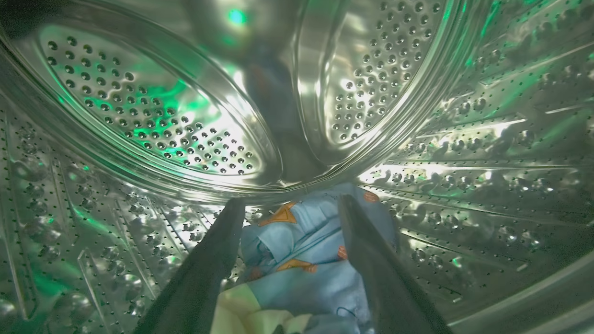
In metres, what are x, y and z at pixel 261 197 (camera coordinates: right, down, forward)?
(-0.059, 0.051, 0.390)

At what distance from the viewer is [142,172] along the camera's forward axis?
13.45 inches

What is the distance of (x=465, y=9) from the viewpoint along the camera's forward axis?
25.8 cm

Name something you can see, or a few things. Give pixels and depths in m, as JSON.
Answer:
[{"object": "light blue garment", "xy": [303, 266], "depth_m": 0.210}, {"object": "steel drum", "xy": [135, 113], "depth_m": 0.303}]

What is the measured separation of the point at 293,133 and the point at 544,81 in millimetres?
261

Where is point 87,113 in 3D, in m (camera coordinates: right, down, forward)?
(-0.268, -0.068, 0.292)

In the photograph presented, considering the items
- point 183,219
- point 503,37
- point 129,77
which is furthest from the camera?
point 183,219

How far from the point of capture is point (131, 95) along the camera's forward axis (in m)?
0.29

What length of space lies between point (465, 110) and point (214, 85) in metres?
0.29

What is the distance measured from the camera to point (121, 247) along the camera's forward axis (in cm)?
25.9

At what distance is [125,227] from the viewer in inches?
10.88

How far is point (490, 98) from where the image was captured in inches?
9.53

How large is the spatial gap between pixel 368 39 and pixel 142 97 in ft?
0.95

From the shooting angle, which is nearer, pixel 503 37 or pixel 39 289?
pixel 39 289

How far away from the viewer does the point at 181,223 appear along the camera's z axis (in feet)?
1.06

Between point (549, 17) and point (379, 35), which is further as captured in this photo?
point (379, 35)

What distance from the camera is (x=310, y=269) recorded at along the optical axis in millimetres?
204

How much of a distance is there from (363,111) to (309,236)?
0.653 feet
